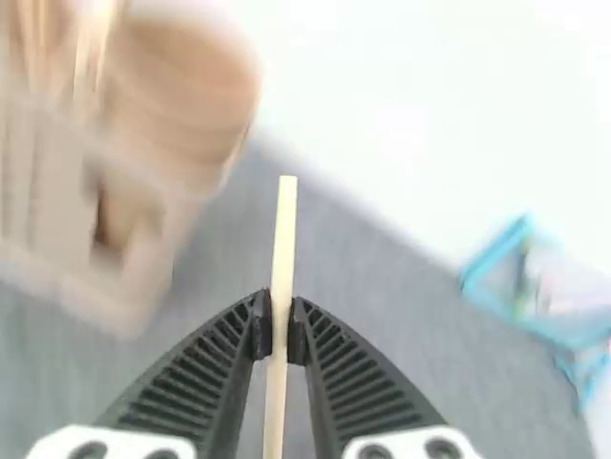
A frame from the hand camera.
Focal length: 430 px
Could you estimate how far point (x=201, y=288) is from the camera in centimetres? Reply in plain English.
Maybe 37.1 cm.
distance from camera to point (x=235, y=391) in centimetres? Reply in plain English.
It's about 9.7 cm away.
Is point (x=353, y=225) or is point (x=100, y=375) the farther one from the camera? Reply in plain English.
That would be point (x=353, y=225).
Need to know if point (x=69, y=414) is further from the camera than point (x=245, y=339). (yes/no)
Yes
Q: distance between point (x=201, y=288) and point (x=248, y=251) in centimetres? Reply in plain English.
I get 7.0 cm.
Estimate the true distance between point (x=245, y=339) and point (x=69, y=414). In centimetres, please. Reply in plain English.
Approximately 22.3 cm.
please estimate depth for point (x=248, y=251)
In centimetres, please. Reply in plain English.
Somewhere near 42.5 cm.
